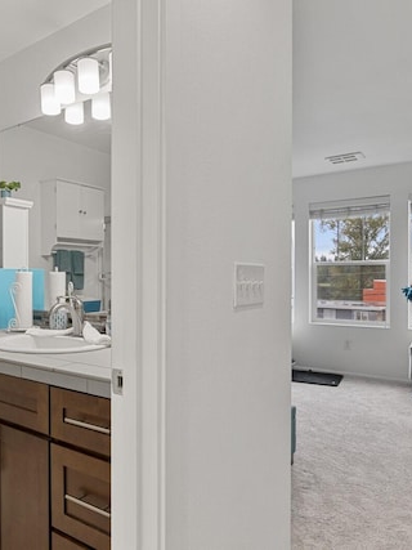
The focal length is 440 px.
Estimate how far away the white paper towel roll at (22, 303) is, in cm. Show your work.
Edge pixels: (23, 269), (23, 330)
True size ~ 33.1 cm
Size in pixels = 330 - 269 = 61 px
Distance from the camera = focal length * true size / size in pixels = 440 * 33.1 / 61 = 238.8 cm
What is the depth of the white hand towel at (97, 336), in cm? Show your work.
Edge pixels: (83, 326), (110, 344)
True size ~ 14.6 cm
Size in pixels = sqrt((110 - 83)**2 + (344 - 326)**2) = 32 px
Distance from the camera = focal length * true size / size in pixels = 440 * 14.6 / 32 = 200.8 cm
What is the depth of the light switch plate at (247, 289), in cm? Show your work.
Edge pixels: (249, 263), (249, 308)
True size ~ 12.5 cm
Size in pixels = 308 - 263 = 45 px
Distance from the camera = focal length * true size / size in pixels = 440 * 12.5 / 45 = 122.2 cm
